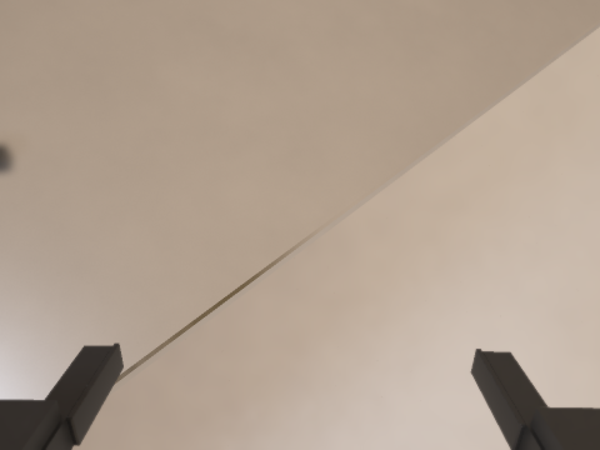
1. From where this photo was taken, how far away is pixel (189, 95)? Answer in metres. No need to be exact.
approximately 0.26 metres
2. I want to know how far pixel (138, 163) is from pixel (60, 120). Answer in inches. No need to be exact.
approximately 2 inches
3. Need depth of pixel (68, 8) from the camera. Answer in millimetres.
approximately 268 millimetres
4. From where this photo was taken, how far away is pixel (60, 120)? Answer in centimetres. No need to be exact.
approximately 24 centimetres
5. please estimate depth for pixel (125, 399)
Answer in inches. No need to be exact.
approximately 35 inches
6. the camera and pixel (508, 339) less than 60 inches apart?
yes
